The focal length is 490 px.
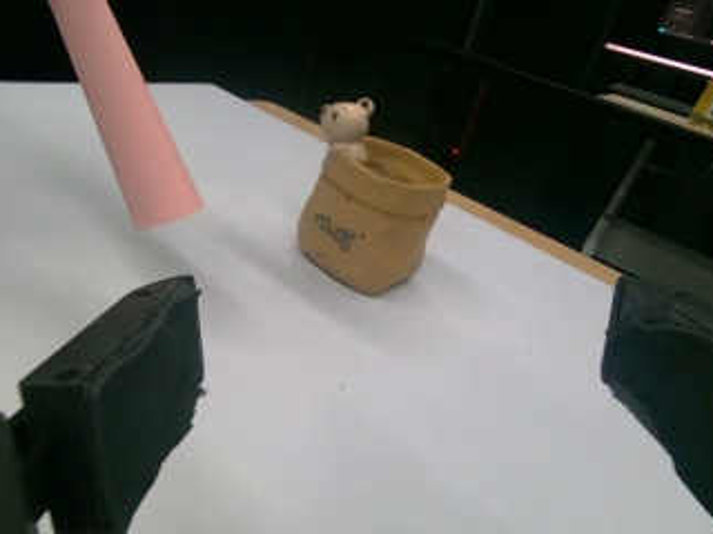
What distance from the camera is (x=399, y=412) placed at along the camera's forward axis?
226mm

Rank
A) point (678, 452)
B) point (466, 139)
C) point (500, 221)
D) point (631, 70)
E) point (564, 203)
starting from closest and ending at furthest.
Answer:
point (678, 452) < point (500, 221) < point (631, 70) < point (564, 203) < point (466, 139)

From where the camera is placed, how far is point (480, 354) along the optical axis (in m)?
0.280

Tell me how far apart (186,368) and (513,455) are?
183mm

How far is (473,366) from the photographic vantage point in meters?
0.270

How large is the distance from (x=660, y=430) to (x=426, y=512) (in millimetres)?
128

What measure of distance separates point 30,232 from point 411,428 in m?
0.235

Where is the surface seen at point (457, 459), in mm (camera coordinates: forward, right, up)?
(211, 44, -84)

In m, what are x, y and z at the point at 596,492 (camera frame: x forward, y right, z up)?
(0.213, 0.107, -0.101)

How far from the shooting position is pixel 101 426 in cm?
6.1

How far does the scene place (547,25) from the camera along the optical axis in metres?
1.427

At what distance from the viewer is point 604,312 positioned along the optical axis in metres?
0.363

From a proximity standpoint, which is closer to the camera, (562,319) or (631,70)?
(562,319)

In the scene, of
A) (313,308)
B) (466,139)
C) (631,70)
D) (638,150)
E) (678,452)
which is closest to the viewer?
(678,452)

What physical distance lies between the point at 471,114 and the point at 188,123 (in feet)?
5.028

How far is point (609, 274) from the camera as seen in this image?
0.476 meters

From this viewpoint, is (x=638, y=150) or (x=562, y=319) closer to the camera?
(x=562, y=319)

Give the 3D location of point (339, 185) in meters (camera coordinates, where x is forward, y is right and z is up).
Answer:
(0.284, -0.010, 0.048)

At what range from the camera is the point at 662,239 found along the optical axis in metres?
1.530

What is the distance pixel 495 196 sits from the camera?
1.829 meters

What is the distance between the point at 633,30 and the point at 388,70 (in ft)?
2.399

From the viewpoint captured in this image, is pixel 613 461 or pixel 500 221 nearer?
pixel 613 461

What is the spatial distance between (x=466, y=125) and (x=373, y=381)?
176.9 cm
